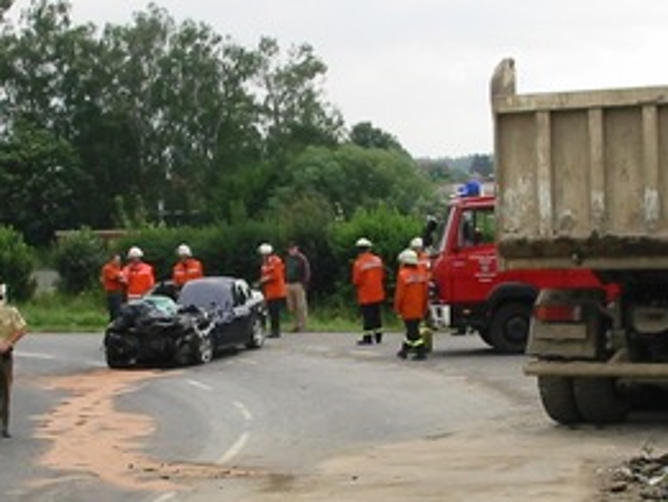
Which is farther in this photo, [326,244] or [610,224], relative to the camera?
[326,244]

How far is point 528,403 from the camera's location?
19.1 m

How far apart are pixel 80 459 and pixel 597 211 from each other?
5862 mm

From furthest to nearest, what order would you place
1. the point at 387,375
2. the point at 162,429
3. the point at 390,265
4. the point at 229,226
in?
1. the point at 229,226
2. the point at 390,265
3. the point at 387,375
4. the point at 162,429

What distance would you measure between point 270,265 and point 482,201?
7.74 m

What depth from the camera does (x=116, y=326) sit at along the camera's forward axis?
2762cm

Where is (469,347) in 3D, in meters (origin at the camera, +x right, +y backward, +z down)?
(2.36, -28.60, 1.67)

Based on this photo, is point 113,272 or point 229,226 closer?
point 113,272

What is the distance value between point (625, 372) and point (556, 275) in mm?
6350

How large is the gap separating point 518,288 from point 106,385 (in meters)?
6.65

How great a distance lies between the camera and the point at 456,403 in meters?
19.7

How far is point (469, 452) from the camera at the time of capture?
1506 centimetres

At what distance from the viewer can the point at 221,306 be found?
28940 mm

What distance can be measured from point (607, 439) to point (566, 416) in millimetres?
974

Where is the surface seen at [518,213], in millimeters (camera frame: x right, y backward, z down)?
(1620, -14543, -322)

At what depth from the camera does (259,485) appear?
45.6ft

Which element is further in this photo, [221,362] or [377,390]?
[221,362]

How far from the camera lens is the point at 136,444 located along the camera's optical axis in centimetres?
1762

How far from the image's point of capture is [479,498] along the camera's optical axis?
12.1 meters

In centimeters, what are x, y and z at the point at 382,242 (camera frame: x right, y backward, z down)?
(129, -4372, -23)

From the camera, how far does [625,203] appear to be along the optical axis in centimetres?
1412

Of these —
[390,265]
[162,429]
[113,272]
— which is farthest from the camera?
[390,265]

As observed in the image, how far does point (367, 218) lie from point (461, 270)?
1929 cm
